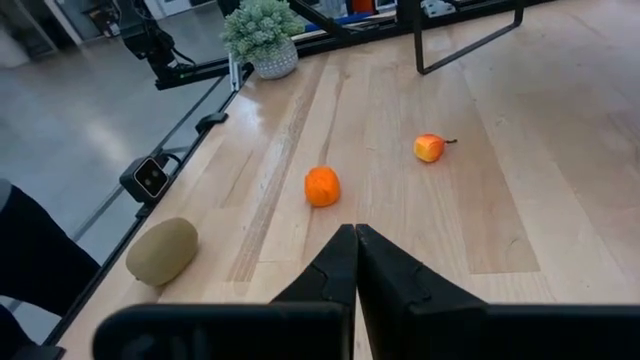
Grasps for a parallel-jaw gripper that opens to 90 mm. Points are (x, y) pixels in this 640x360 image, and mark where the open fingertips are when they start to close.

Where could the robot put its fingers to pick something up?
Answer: [[130, 277], [208, 238]]

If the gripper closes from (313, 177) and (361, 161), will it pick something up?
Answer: No

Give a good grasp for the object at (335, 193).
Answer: [[298, 202], [349, 183]]

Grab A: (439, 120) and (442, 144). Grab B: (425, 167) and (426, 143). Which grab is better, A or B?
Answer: B

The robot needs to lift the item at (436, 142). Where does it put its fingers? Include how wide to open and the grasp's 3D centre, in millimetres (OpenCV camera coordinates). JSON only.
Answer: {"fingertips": [[395, 159], [466, 148]], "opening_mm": 74, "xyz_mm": [118, -31, 350]}

